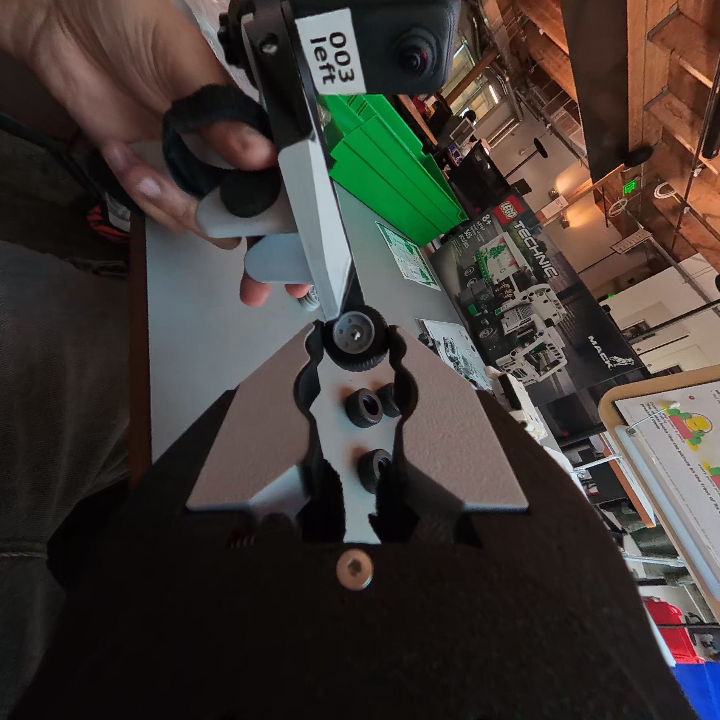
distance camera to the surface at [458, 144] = 155.4 inches
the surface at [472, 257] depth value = 22.8 inches
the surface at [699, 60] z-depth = 132.8 inches
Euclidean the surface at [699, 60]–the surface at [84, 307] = 238.4 inches
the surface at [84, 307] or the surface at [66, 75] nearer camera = the surface at [66, 75]
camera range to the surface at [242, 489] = 2.6 inches
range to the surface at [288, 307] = 9.7 inches
